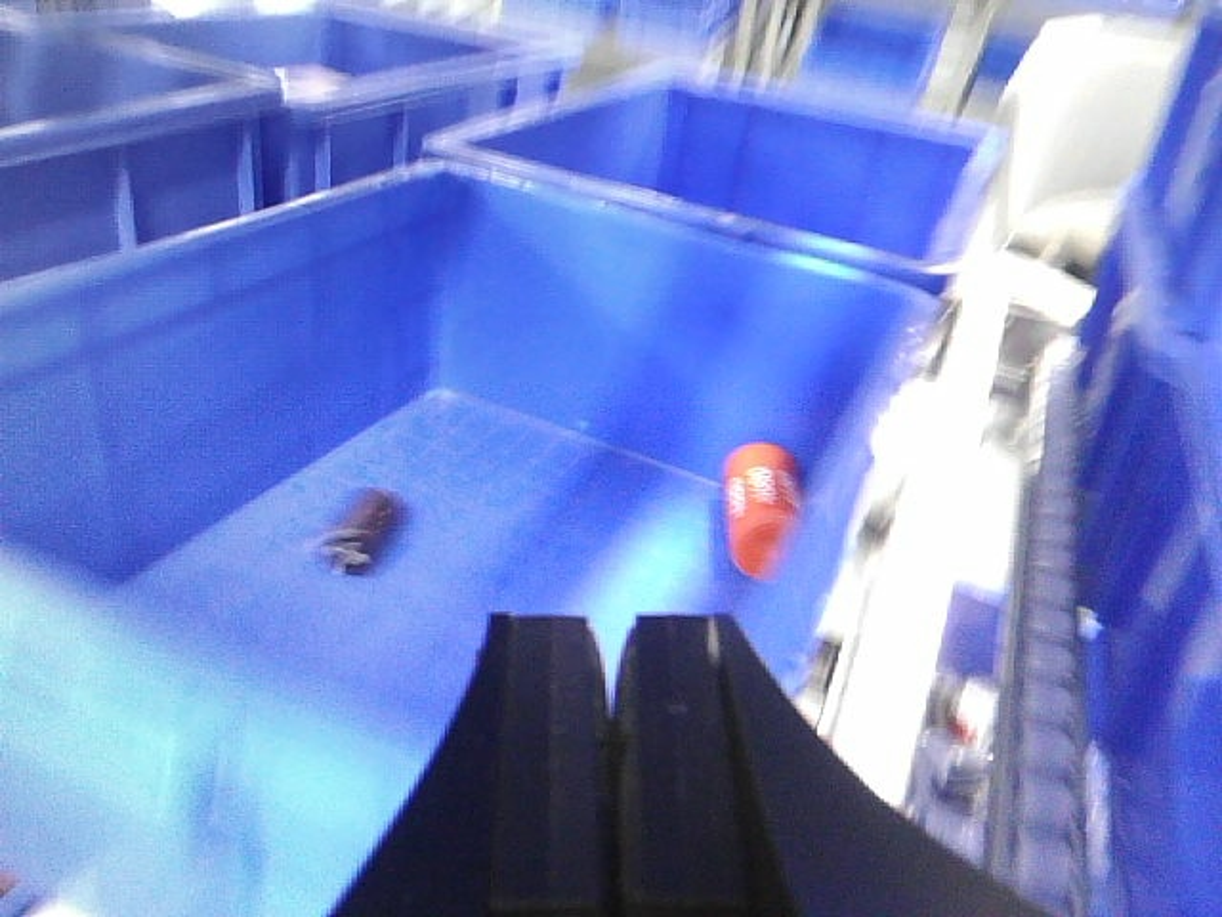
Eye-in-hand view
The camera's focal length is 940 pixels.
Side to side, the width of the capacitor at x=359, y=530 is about 1.0 inches.
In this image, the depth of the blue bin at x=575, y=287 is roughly 23.2 inches.
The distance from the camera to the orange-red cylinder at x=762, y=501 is 20.6 inches.
